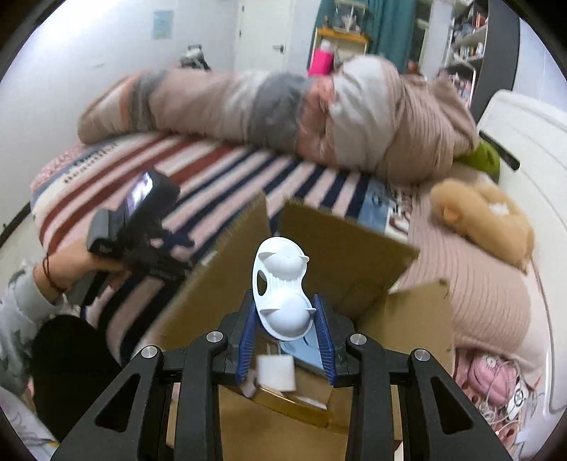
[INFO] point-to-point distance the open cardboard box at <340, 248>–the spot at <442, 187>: 36.9 centimeters
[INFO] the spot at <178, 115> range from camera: 59.1 centimeters
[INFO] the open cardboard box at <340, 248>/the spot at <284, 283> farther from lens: the open cardboard box at <340, 248>
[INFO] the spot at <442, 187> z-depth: 37.7 centimeters
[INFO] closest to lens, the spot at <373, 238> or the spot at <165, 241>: the spot at <373, 238>
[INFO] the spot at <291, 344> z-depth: 23.8 centimeters
